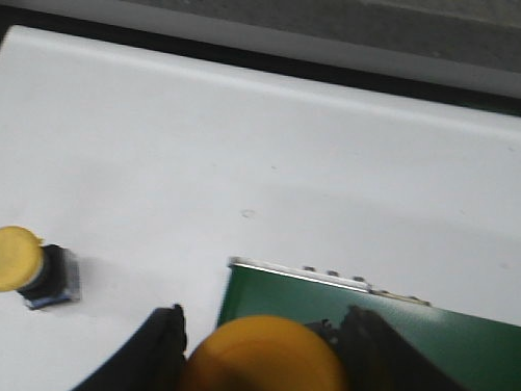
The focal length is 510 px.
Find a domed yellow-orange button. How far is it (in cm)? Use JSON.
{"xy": [7, 260], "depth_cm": 28.2}
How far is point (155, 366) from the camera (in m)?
0.097
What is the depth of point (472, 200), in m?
0.362
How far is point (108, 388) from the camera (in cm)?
8.3
